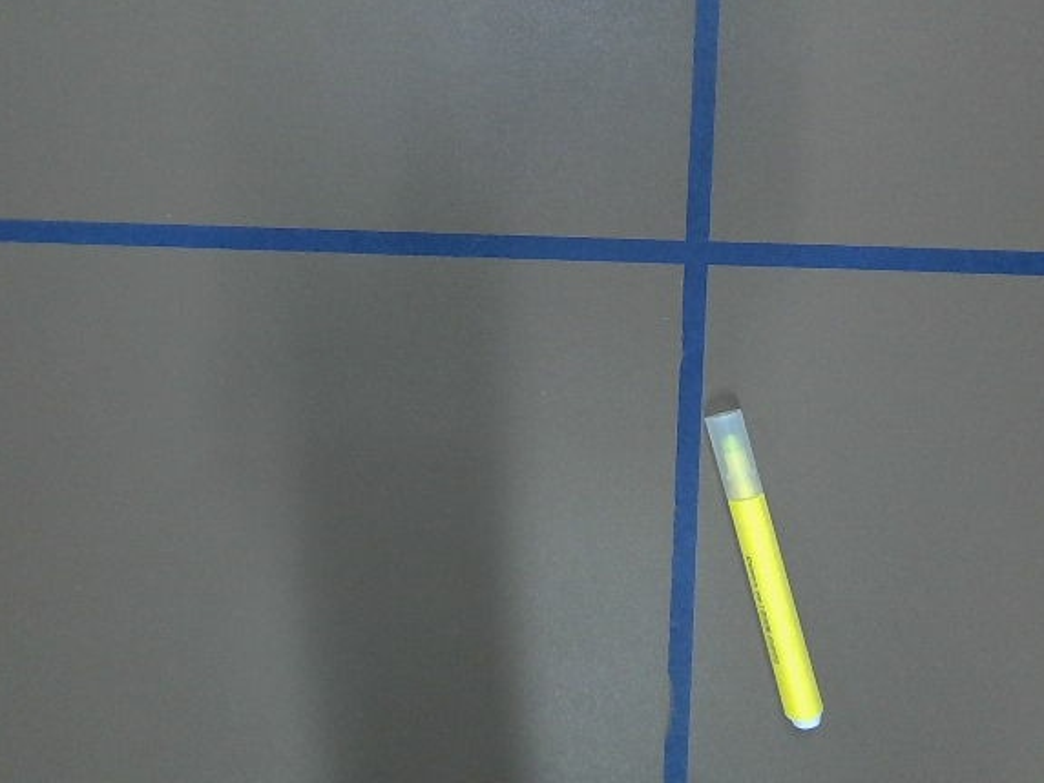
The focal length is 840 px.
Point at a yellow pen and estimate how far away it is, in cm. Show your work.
Position in the image: (800, 696)
Endpoints: (722, 412), (808, 727)
Apparent size = √((808 - 722)² + (727 - 412)²) = 327 px
Actual size ≈ 13.7 cm
Depth = focal length · actual size / apparent size = 840 · 13.7 / 327 = 35.2 cm
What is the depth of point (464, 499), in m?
0.368
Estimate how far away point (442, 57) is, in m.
0.365
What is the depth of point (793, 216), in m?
0.360
